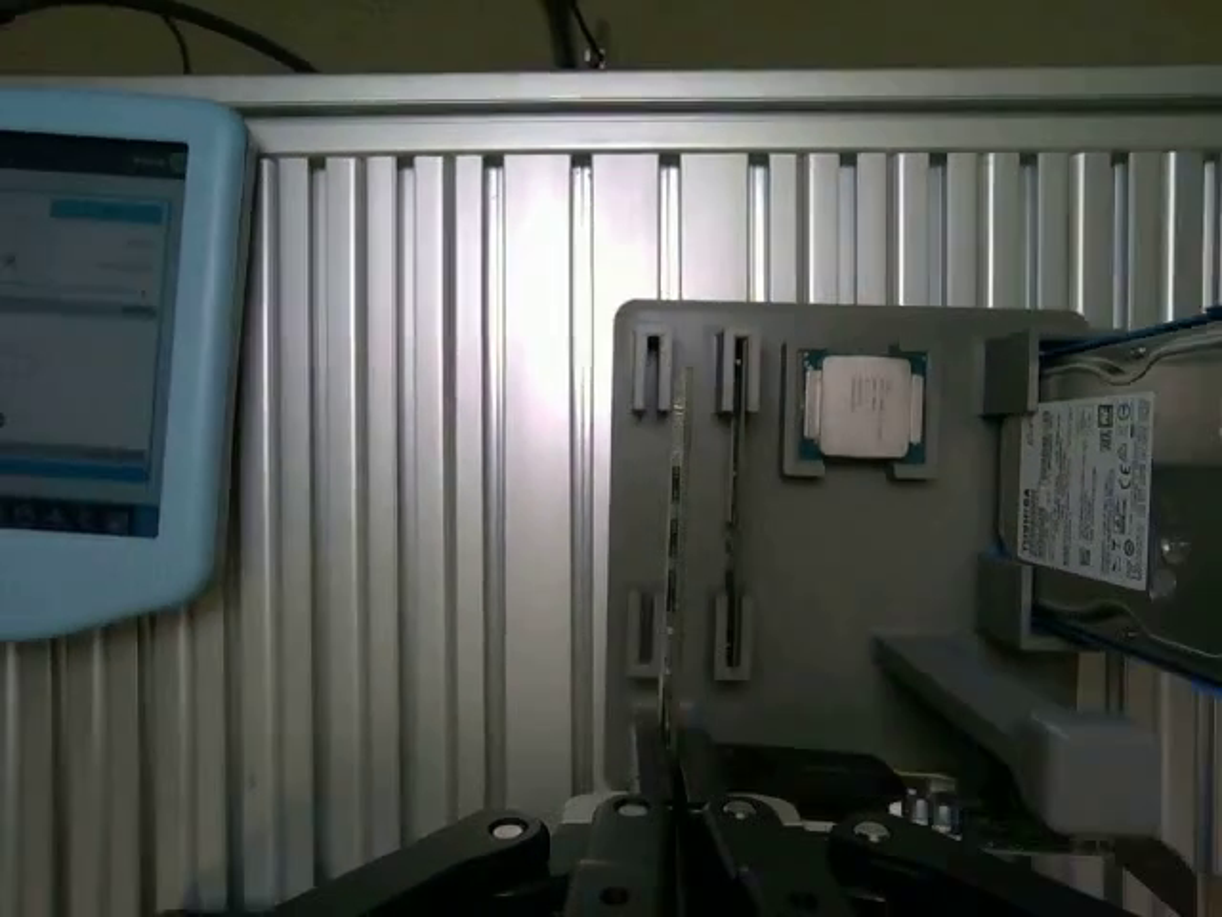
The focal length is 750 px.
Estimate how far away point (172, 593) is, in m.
0.304
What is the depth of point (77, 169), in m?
0.309
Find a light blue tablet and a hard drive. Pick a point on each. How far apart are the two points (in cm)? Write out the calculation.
Light blue tablet: pixel (96, 344), depth ≈ 30.8 cm
Hard drive: pixel (1093, 501), depth ≈ 25.6 cm
Offset in the image plane ≈ 38.4 cm
Depth offset = 30.8 − 25.6 = 5.2 cm
Distance = √(offset in the image plane² + depth offset²) = √(38.4² + 5.2²) = 38.8 cm
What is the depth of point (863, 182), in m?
0.334
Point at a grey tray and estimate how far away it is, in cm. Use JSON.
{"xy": [841, 612], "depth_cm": 32.9}
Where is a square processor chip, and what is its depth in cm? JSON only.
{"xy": [863, 405], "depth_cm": 31.4}
